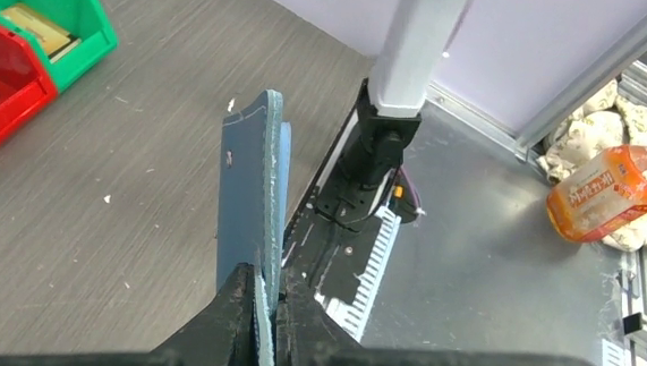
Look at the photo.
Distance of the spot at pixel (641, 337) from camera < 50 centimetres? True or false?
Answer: False
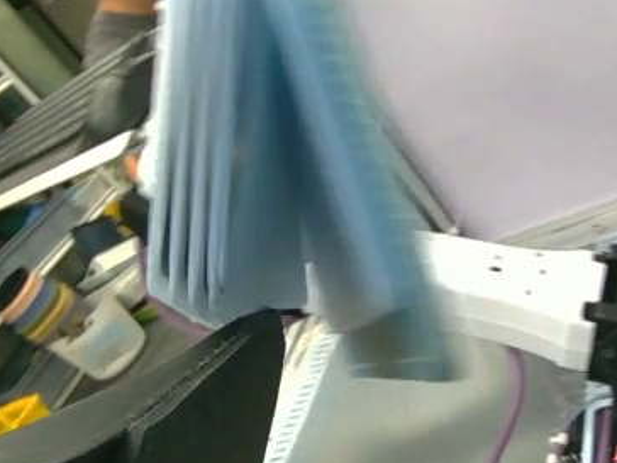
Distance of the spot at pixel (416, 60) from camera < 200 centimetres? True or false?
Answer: True
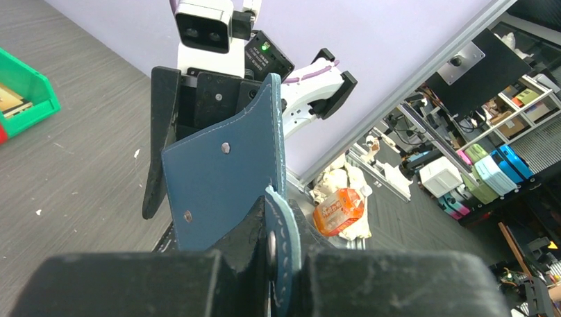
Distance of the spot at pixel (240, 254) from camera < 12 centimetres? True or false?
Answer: True
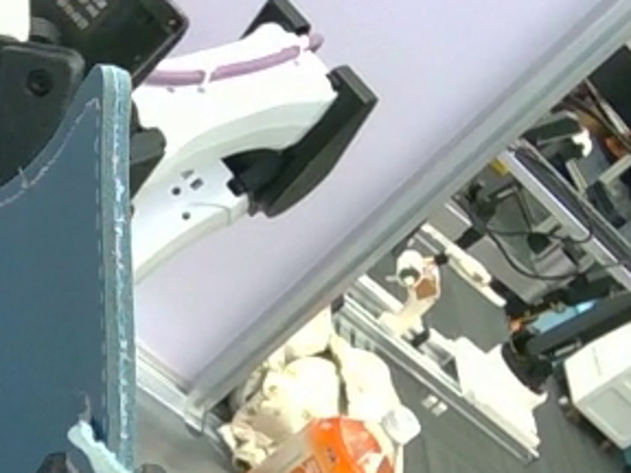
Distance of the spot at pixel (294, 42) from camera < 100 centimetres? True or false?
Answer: True
